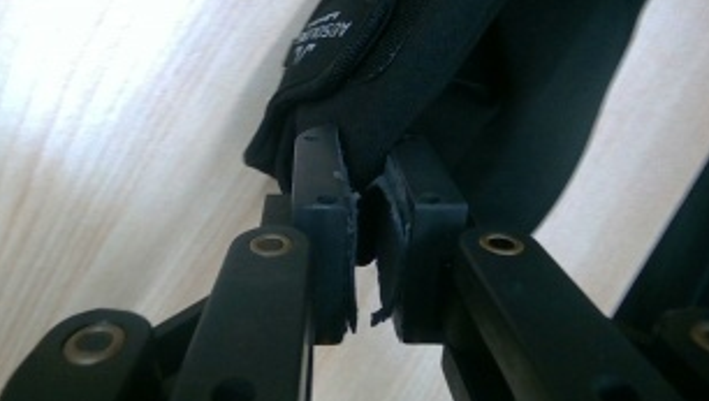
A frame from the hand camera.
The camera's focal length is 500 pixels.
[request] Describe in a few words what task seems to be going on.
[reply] Gripping a dark fabric item
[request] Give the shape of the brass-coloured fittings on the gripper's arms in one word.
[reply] Round
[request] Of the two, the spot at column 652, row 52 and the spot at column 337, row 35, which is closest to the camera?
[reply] spot at column 337, row 35
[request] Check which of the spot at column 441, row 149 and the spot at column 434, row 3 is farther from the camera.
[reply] spot at column 441, row 149
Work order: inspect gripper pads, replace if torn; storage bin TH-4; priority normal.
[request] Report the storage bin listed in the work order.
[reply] TH-4
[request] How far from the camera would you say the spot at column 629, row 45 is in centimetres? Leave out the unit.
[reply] 18.8
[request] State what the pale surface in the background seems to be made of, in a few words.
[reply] Light wood or wood laminate
